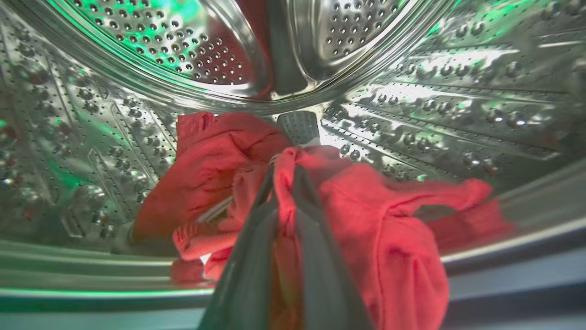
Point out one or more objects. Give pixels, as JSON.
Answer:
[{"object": "red clothes", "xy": [375, 215]}]

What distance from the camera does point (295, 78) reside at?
392mm

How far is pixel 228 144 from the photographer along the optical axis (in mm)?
243

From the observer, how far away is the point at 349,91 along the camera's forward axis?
38.9cm

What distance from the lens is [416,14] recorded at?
0.316 meters

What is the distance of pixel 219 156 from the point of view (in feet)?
0.770

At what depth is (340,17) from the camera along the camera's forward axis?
33.0cm

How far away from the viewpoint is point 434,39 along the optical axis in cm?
30.7

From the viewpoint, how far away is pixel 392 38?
34.5 centimetres
